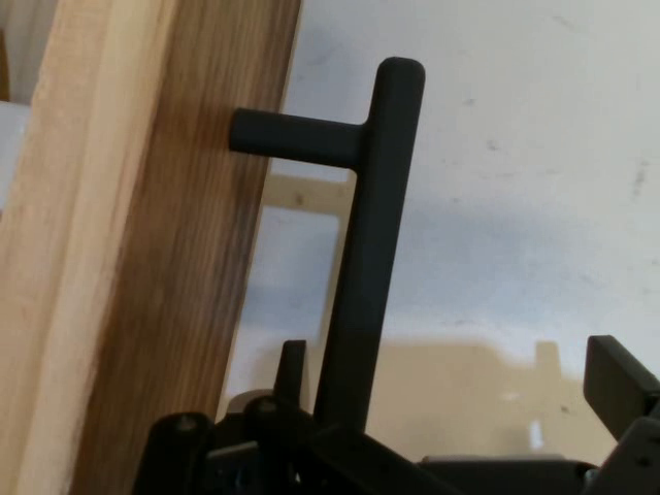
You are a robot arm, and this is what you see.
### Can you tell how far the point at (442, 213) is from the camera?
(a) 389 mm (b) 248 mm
b

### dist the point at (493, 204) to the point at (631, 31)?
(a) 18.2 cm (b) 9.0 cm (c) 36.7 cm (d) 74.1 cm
b

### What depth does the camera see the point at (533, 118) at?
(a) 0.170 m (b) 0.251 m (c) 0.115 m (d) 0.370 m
b

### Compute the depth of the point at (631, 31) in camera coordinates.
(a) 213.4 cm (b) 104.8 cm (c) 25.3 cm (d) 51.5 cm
c

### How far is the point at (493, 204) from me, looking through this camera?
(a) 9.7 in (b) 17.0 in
a

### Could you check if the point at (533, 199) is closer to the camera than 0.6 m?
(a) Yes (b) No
a

